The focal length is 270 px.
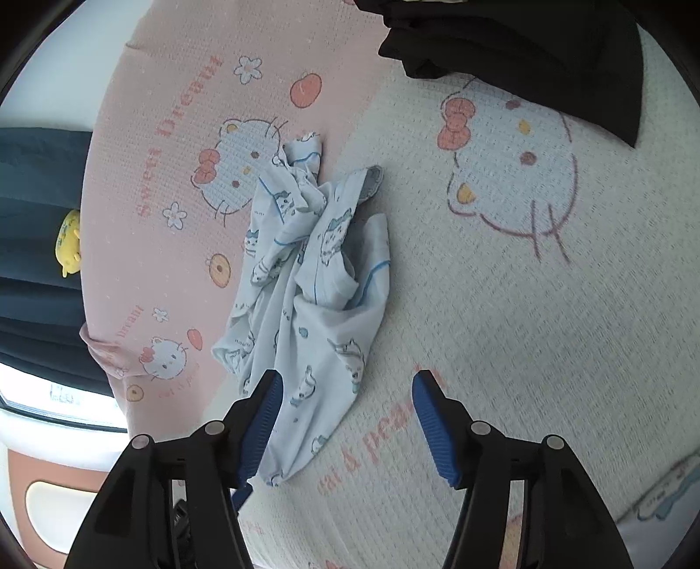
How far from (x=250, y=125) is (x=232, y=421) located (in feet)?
1.514

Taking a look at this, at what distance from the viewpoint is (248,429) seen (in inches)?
2.91

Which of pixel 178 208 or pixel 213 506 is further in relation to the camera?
pixel 178 208

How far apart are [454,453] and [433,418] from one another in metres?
0.018

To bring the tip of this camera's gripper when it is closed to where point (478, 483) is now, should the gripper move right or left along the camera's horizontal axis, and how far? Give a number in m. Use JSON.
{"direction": "right", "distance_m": 0.031}

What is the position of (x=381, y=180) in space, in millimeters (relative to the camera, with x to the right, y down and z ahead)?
(29, -107, 224)

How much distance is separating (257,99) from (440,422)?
1.639 ft

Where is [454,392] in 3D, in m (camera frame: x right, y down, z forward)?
(0.066, 0.058, 0.153)

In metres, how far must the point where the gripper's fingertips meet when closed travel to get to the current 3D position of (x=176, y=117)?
0.536

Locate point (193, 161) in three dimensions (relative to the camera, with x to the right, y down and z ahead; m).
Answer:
(-0.287, -0.255, 0.389)

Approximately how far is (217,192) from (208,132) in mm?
119

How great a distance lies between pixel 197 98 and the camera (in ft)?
1.073

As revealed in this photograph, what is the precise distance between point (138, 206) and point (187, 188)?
0.139 metres

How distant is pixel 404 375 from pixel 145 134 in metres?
0.595

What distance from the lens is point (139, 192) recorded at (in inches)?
15.65

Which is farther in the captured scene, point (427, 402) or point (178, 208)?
point (178, 208)

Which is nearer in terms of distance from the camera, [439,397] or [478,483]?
[478,483]

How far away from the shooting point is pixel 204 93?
0.325m

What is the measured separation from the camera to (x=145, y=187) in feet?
1.295

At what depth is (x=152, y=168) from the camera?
37.8 centimetres

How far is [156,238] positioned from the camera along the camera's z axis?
1.501ft

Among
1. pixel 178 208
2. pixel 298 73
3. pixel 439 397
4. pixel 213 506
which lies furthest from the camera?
pixel 178 208

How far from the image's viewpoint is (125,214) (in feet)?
1.366

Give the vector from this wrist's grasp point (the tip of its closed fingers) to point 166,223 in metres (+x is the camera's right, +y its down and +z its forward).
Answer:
(-0.372, -0.192, 0.313)

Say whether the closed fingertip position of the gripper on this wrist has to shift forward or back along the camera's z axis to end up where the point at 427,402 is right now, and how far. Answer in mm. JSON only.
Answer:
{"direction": "back", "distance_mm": 37}

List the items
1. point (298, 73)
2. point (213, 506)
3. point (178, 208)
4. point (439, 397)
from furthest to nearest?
1. point (178, 208)
2. point (298, 73)
3. point (439, 397)
4. point (213, 506)

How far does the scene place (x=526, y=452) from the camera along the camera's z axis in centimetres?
6.0
